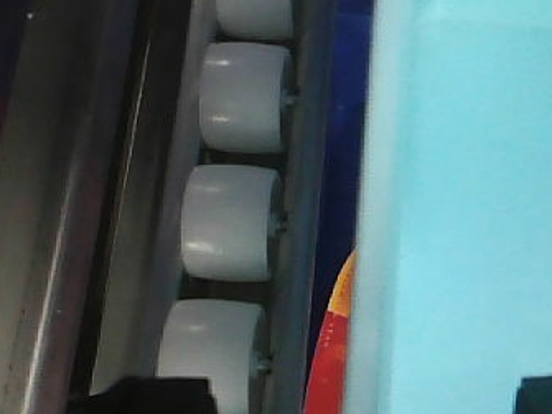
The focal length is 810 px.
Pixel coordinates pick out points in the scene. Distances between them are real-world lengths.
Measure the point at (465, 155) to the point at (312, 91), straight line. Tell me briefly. About 4.9 centimeters, straight-line.
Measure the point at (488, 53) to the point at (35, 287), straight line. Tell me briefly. About 15.1 centimeters, straight-line.
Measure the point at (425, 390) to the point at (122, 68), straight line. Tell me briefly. About 14.8 centimeters, straight-line.
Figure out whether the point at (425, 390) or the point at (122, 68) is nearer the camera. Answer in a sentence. It looks like the point at (425, 390) is nearer.
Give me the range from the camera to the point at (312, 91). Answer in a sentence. That's 23.7 centimeters.
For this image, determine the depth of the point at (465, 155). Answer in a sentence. It's roughly 23.2 centimeters from the lens.
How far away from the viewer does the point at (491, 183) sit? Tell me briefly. About 22.4 centimeters from the camera.
